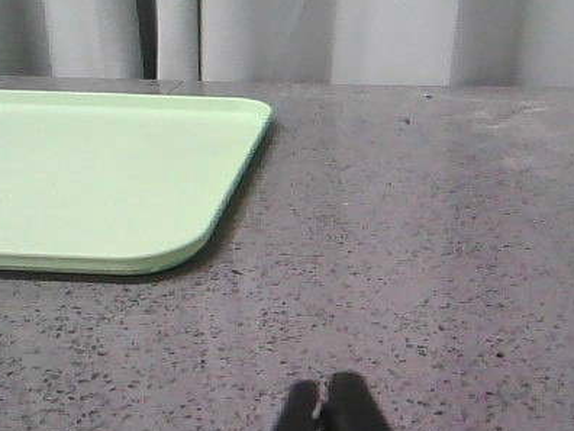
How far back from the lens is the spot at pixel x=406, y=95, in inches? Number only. 23.8
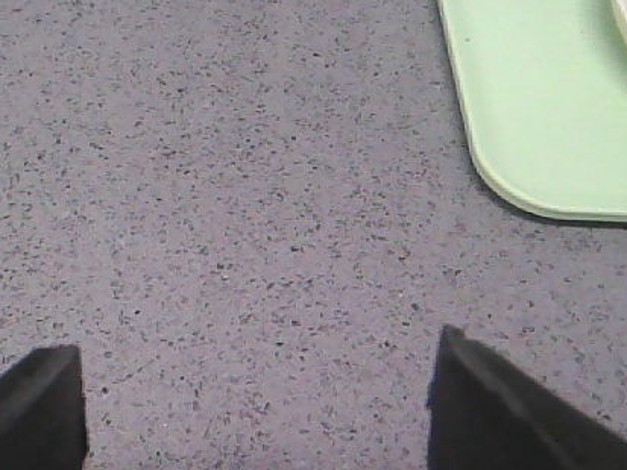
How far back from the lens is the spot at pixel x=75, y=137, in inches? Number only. 12.5
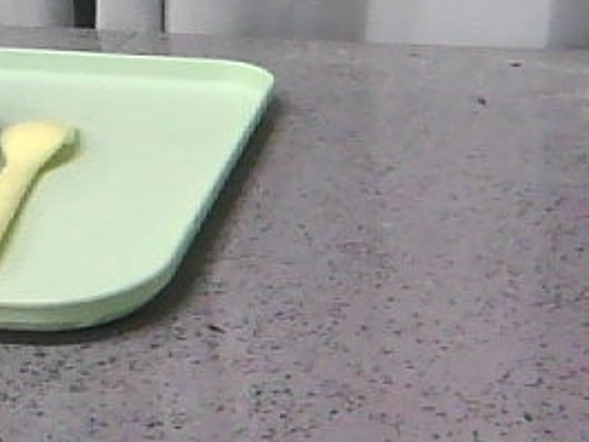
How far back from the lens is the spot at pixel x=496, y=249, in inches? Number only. 14.9
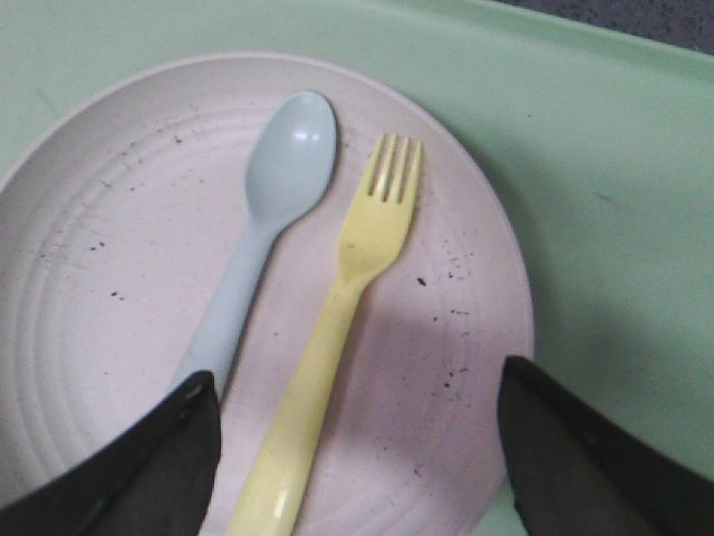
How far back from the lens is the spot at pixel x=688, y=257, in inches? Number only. 8.1
